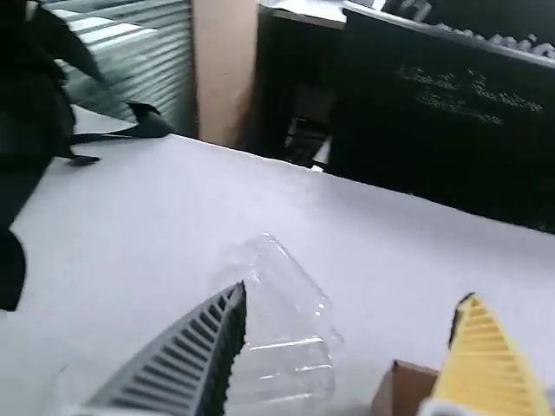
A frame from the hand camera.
Who's closer to the camera, the spot at (517, 37) or the spot at (277, 343)?
The spot at (277, 343).
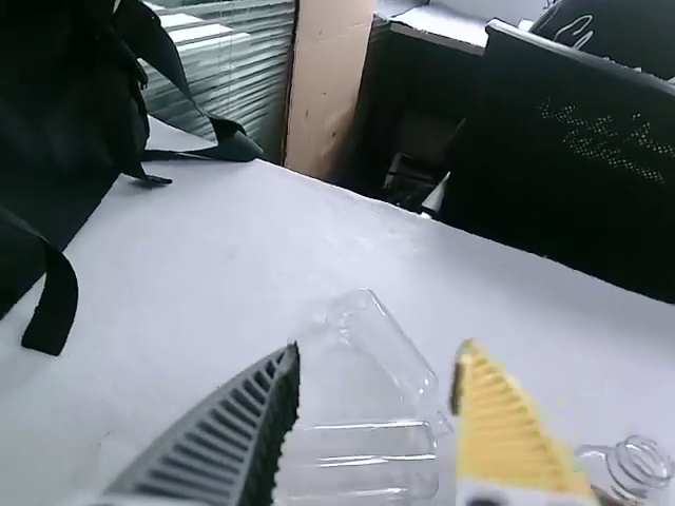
Who's closer to the camera, the spot at (422, 444) or the spot at (51, 147)?
The spot at (422, 444).
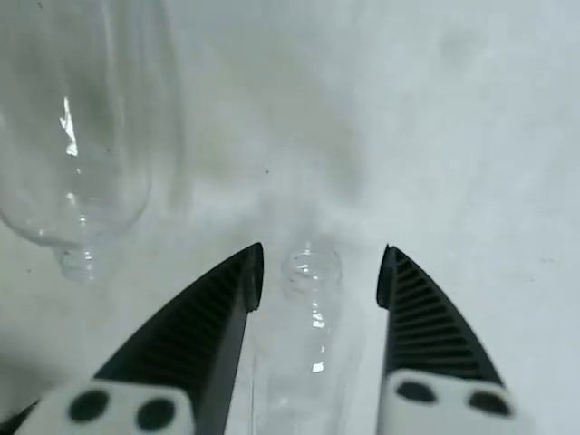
Who's closer to the camera, the spot at (169, 327) or the spot at (393, 125)?
The spot at (169, 327).
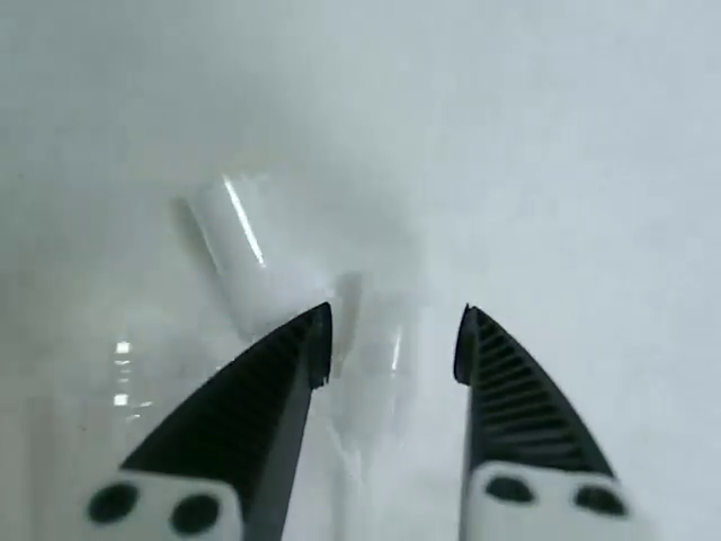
Who's closer to the camera, the spot at (401, 379) or the spot at (597, 505)?
The spot at (597, 505).
